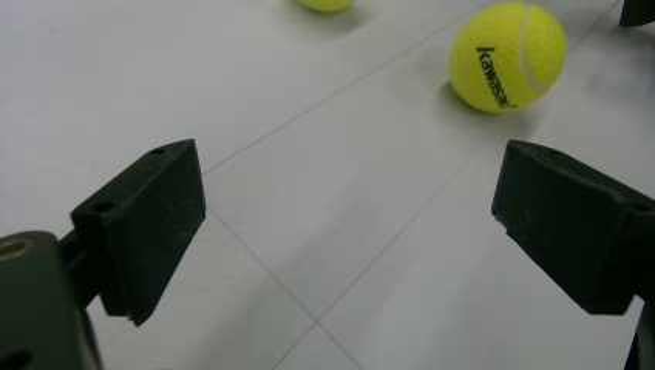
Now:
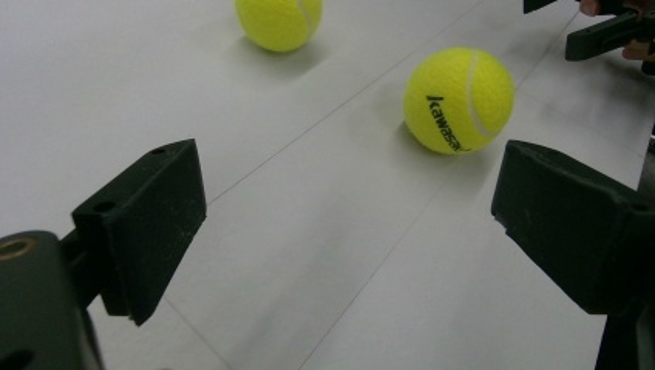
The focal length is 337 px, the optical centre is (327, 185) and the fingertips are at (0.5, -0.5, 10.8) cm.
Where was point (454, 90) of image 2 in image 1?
[507, 40]
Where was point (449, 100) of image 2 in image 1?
[501, 50]
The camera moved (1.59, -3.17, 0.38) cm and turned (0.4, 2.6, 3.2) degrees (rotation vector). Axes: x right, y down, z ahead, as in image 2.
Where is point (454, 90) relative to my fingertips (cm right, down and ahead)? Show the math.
In image 1: (507, 40)
Lens distortion: small
Without the rotation = (507, 40) rotated by (-0.4, -2.6, -3.2) degrees = (479, 37)
Disparity in y = 37 − 90 = -53 px
Pixels from centre = 37 − 185 = -148 px
Depth = (focal length × move down − pixels from centre × move ahead) / disparity = (337 × (-3.17) − (-148) × 0.38) / (-53) = (-1068.29 − (-56.24)) / (-53) = -1012.05 / (-53) = 19.1 cm
Right of the camera = (x − centre x) × depth / focal length = (454 − 327) × 19.1 / 337 = 7.2 cm
Down from the camera = (y − centre y) × depth / focal length = (90 − 185) × 19.1 / 337 = -5.4 cm
From the fingertips = (right, down, depth) − fingertips = (7.2, -5.4, 19.1) − (0.5, -0.5, 10.8) = (6.7, -4.9, 8.3) cm
Between the fingers? no
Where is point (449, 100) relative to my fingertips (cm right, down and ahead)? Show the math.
In image 1: (501, 50)
Lens distortion: small
Without the rotation = (501, 50) rotated by (-0.4, -2.6, -3.2) degrees = (474, 47)
Disparity in y = 47 − 100 = -53 px
Pixels from centre = 47 − 185 = -138 px
Depth = (focal length × move down − pixels from centre × move ahead) / disparity = (337 × (-3.17) − (-138) × 0.38) / (-53) = (-1068.29 − (-52.44)) / (-53) = -1015.85 / (-53) = 19.2 cm
Right of the camera = (x − centre x) × depth / focal length = (449 − 327) × 19.2 / 337 = 7.0 cm
Down from the camera = (y − centre y) × depth / focal length = (100 − 185) × 19.2 / 337 = -4.8 cm
From the fingertips = (right, down, depth) − fingertips = (7.0, -4.8, 19.2) − (0.5, -0.5, 10.8) = (6.5, -4.3, 8.4) cm
Between the fingers? no
